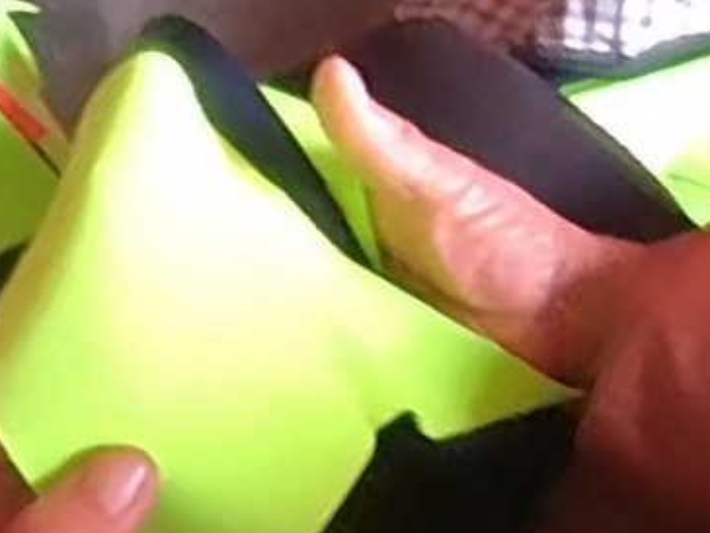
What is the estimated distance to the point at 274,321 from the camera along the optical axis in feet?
1.198

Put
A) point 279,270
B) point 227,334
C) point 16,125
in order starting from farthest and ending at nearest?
point 16,125 → point 279,270 → point 227,334

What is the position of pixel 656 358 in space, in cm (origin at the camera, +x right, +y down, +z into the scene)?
(8.4, 2.6, 39.1)

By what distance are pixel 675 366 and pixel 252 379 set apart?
12.3 cm

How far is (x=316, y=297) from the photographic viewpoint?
1.280 feet

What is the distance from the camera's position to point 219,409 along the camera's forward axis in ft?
1.093

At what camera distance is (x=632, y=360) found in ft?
1.299

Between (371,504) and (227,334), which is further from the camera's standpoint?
(371,504)

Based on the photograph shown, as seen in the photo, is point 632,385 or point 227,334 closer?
point 227,334

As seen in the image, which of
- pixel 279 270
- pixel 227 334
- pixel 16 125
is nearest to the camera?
pixel 227 334

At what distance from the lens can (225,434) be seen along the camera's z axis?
329mm

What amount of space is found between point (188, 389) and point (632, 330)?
13.8 centimetres

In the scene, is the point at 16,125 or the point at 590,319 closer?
the point at 590,319

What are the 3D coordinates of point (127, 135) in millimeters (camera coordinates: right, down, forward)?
(-58, -34, 359)

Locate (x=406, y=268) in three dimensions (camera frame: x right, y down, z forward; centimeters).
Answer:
(1.6, 0.1, 42.6)

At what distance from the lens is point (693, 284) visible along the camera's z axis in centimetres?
40.4

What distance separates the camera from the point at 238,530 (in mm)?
319

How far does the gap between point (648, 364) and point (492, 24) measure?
481mm

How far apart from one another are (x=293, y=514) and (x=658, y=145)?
1.674 feet

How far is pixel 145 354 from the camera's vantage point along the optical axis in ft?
1.080

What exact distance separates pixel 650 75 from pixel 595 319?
0.407 metres

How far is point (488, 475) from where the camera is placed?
0.494m

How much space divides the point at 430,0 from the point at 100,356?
59.6cm
